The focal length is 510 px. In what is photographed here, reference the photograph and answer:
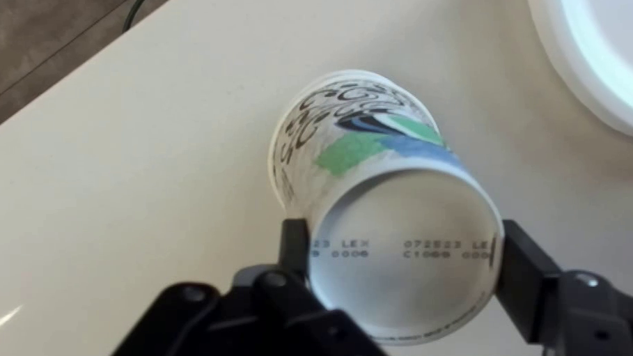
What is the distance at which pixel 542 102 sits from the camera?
0.949ft

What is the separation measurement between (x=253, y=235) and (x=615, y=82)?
0.213 meters

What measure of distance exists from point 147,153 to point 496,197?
0.205 m

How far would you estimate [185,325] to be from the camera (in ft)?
0.335

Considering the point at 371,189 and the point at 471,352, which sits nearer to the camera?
the point at 371,189

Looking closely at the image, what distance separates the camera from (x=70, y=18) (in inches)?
45.26

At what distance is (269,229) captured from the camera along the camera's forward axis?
307mm

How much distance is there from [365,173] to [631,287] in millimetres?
259

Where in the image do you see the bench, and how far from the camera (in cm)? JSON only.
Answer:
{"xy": [83, 235], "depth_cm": 30.7}

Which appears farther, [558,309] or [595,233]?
[595,233]

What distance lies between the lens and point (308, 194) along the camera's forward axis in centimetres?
16.9

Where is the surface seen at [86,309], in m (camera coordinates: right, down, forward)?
(-0.147, 0.084, 0.320)

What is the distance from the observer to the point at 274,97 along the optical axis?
287 mm

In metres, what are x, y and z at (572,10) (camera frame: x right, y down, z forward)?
(0.128, -0.083, 0.262)

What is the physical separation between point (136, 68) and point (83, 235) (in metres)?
0.107

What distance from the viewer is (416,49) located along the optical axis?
0.923 feet

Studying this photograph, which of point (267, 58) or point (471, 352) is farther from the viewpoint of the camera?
point (471, 352)

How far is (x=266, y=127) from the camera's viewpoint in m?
0.291
